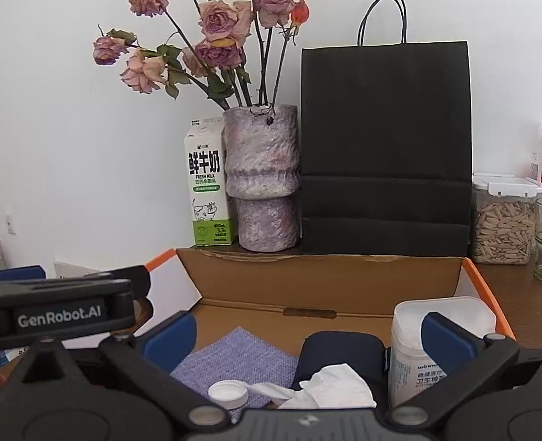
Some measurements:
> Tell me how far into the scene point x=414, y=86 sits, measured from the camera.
Somewhere near 42.5 centimetres.
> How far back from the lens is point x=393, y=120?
About 45.0 centimetres.
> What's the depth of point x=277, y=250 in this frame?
It's 58.2 centimetres away.
